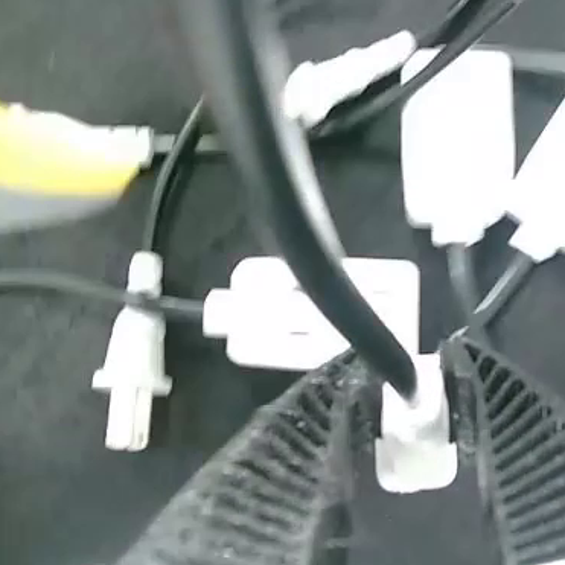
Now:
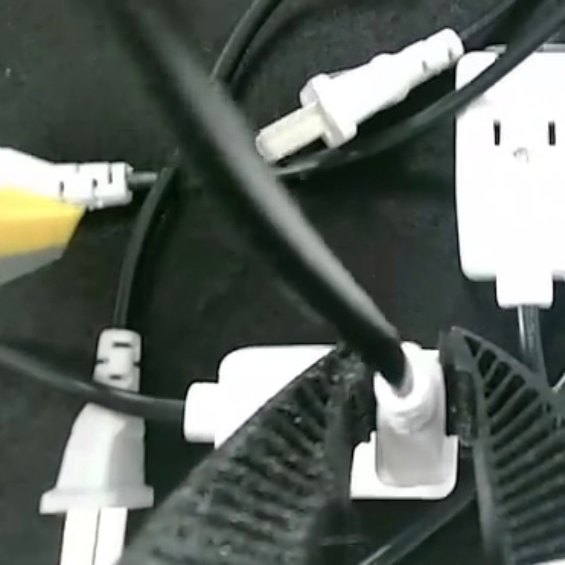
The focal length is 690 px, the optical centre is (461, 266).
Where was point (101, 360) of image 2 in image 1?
[132, 275]
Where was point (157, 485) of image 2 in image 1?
[176, 376]
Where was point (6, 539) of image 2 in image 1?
[52, 417]
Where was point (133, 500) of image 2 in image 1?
[156, 387]
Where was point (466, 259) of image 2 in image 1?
[414, 206]
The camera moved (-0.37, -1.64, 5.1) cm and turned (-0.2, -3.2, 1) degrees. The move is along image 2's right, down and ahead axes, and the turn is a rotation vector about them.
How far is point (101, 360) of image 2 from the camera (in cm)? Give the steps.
In image 1: (132, 275)
Lens distortion: small
With the camera's turn undone = (132, 275) rotated by (0.2, 3.2, -1) degrees = (178, 278)
Parallax in y = 278 - 360 = -82 px
Pixels from centre = 278 - 266 = 12 px
Depth = (focal length * move down - pixels from centre * move ahead) / parallax = (690 * (-1.64) - 12 * 5.1) / (-82) = (-1131.6 - 61.2) / (-82) = -1192.8 / (-82) = 14.5 cm
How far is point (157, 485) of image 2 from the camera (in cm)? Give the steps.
In image 1: (176, 376)
Lens distortion: small
With the camera's turn undone = (176, 376) rotated by (0.2, 3.2, -1) degrees = (222, 376)
Parallax in y = 376 - 485 = -109 px
Pixels from centre = 376 - 266 = 110 px
Depth = (focal length * move down - pixels from centre * move ahead) / parallax = (690 * (-1.64) - 110 * 5.1) / (-109) = (-1131.6 - 561) / (-109) = -1692.6 / (-109) = 15.5 cm
